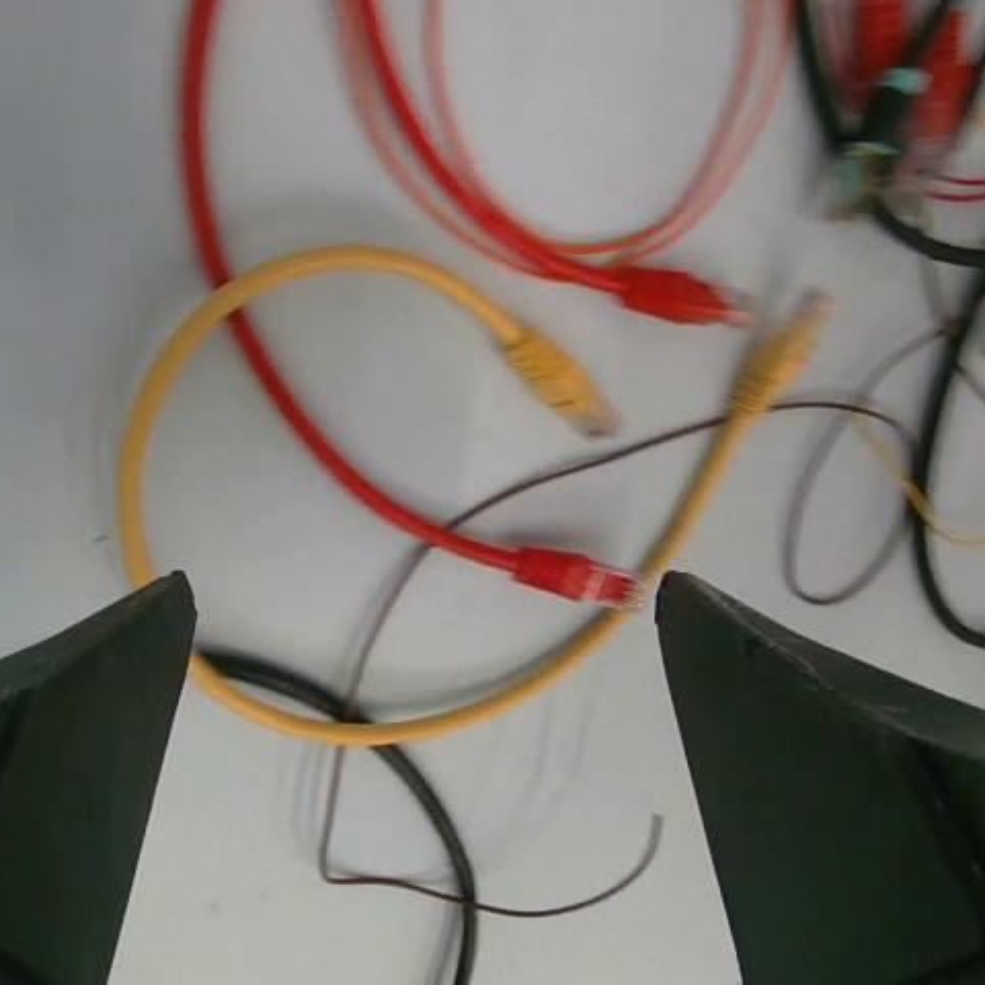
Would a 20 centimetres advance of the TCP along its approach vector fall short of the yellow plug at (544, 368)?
no

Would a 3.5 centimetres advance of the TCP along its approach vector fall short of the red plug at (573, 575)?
yes

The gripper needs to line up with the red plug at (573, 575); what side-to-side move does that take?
Roughly 4.4 centimetres to the right.

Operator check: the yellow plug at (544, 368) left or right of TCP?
Looks like right.

